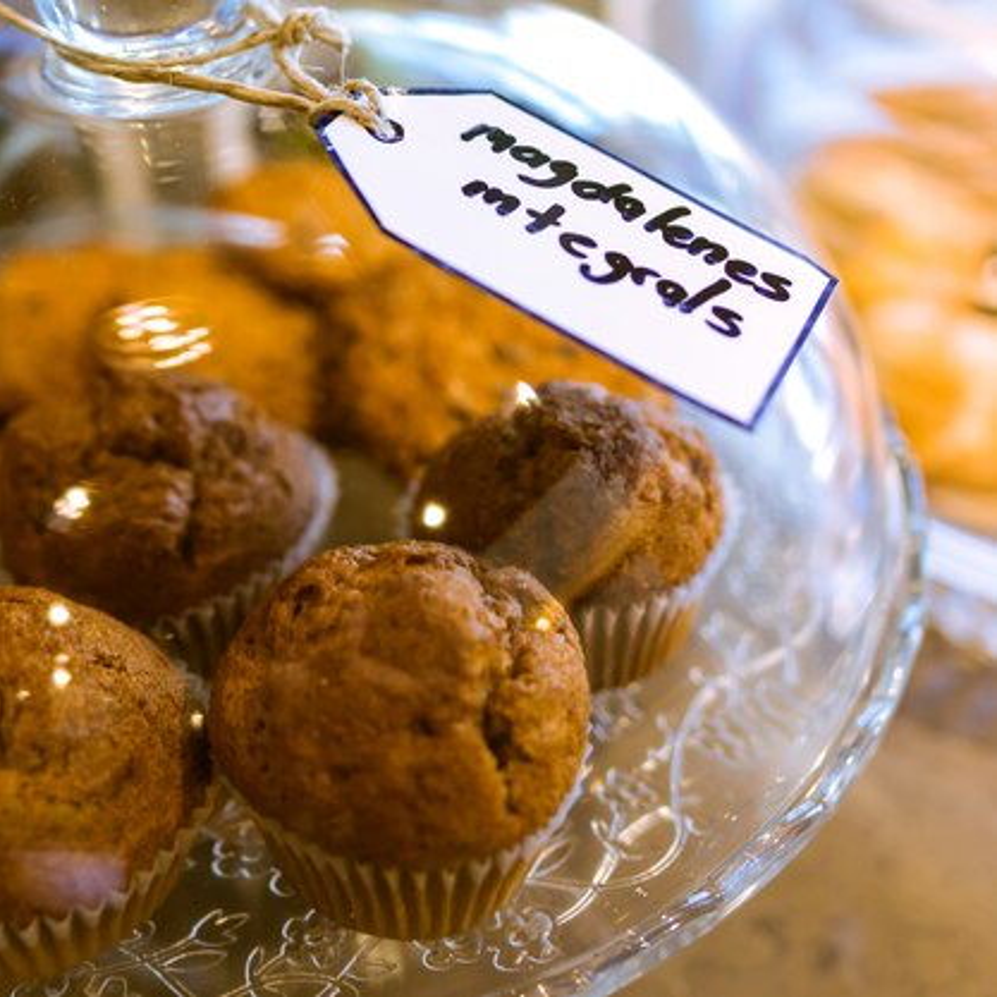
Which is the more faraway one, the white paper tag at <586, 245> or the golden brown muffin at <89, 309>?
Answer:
golden brown muffin
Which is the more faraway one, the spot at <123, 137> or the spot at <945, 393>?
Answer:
spot at <945, 393>
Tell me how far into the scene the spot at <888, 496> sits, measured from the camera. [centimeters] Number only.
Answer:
47.6
